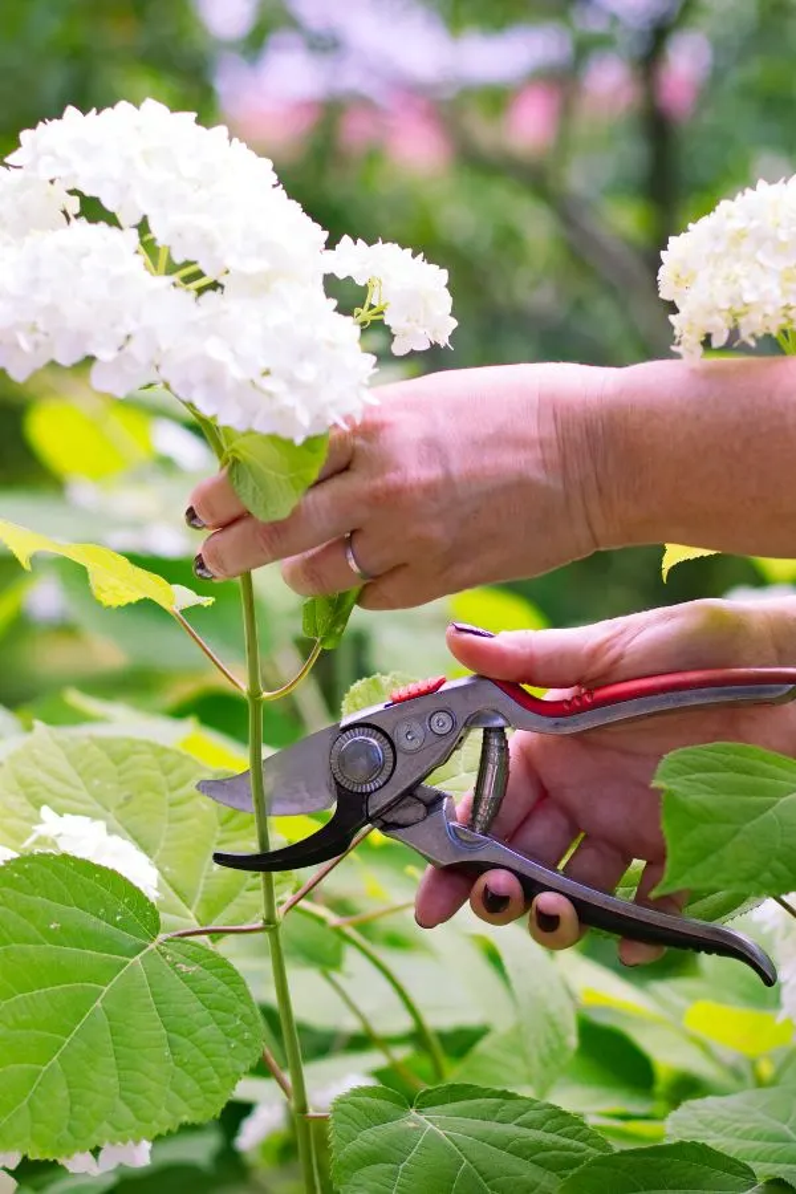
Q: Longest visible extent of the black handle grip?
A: 12.5 cm
